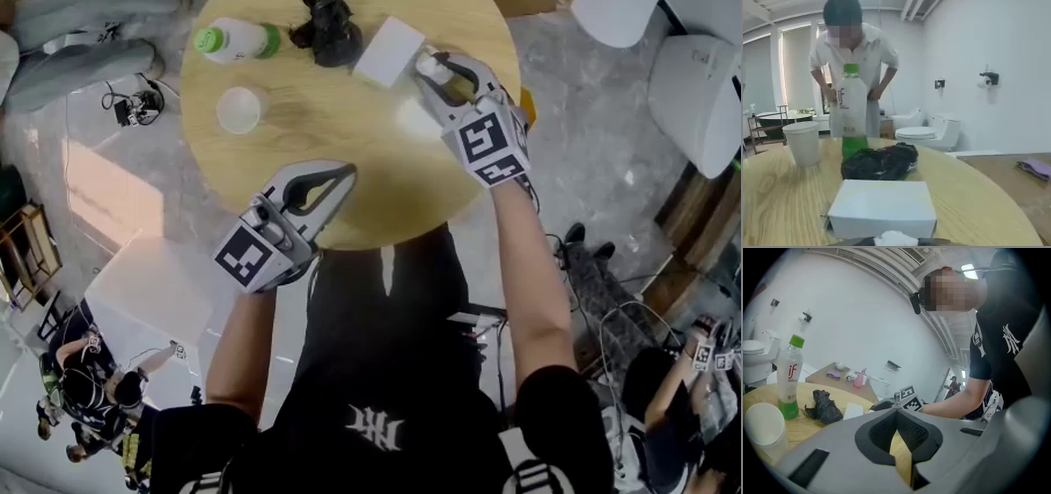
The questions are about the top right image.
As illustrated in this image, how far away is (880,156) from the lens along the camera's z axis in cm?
21.6

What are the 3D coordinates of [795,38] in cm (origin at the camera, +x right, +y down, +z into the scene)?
(-219.6, -202.8, 297.7)

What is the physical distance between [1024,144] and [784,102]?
4215mm

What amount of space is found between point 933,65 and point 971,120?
4.740 feet

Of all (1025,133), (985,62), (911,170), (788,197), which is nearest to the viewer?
(788,197)

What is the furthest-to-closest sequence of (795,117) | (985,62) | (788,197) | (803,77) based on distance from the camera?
(803,77)
(795,117)
(985,62)
(788,197)

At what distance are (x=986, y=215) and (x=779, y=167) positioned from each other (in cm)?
38.0

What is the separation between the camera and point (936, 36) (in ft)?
8.183

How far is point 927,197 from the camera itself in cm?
13.9

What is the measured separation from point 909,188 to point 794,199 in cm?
16.3

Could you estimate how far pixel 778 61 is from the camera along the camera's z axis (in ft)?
9.512

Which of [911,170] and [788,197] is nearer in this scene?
[788,197]

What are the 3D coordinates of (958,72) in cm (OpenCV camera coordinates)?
(77.3, -67.2, 187.5)

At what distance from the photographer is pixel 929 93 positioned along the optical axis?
287.3 centimetres

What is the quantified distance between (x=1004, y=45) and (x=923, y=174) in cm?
146.7

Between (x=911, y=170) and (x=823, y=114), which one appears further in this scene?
(x=823, y=114)

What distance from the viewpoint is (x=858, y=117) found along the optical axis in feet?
0.953

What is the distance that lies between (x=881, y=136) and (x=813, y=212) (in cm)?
223.6

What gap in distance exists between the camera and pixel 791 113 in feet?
10.360

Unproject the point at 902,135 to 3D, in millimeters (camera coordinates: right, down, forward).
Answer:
(60, 132, 1647)

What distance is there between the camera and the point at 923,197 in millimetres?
139

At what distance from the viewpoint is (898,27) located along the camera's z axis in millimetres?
3124

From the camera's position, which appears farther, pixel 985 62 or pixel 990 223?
pixel 985 62
